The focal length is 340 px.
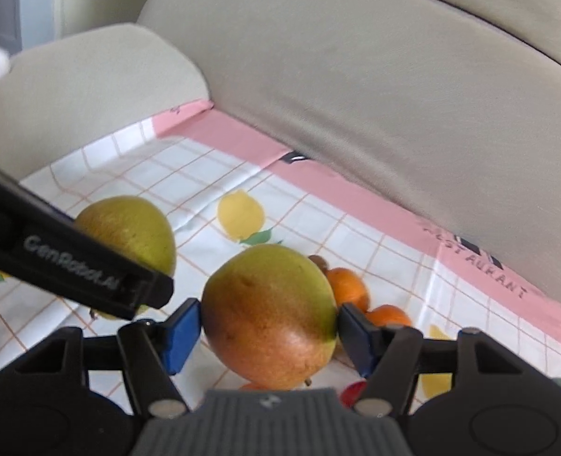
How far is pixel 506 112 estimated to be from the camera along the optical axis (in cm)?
38.5

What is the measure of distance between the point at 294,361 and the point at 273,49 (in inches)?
19.45

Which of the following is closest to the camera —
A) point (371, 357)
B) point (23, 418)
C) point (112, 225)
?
point (23, 418)

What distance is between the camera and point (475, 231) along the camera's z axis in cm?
44.3

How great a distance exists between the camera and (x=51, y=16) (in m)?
1.28

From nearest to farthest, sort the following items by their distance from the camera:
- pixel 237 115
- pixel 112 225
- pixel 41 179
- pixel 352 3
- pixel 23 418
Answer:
pixel 23 418
pixel 112 225
pixel 41 179
pixel 352 3
pixel 237 115

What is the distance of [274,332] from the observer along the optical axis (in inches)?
4.62

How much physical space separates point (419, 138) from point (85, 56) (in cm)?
51.9

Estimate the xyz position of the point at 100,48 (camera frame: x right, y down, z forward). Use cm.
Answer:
(-29.4, -29.5, 46.8)

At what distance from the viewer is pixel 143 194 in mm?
355

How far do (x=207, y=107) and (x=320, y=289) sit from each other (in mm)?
519

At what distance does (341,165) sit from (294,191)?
12.8 centimetres

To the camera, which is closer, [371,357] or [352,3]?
[371,357]

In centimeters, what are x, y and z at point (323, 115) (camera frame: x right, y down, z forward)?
(6.3, -16.3, 49.1)

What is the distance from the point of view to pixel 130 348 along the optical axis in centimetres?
7.7

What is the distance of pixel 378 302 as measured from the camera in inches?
12.00

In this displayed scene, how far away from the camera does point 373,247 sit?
363 millimetres

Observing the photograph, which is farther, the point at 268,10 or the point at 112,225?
the point at 268,10

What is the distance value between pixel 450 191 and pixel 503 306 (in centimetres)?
17.5

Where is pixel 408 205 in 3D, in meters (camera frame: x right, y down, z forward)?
(0.181, -0.031, 0.475)

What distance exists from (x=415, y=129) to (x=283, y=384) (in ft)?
1.36

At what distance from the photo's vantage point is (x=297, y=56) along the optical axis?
48.1 cm

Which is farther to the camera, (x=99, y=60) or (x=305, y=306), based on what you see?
(x=99, y=60)
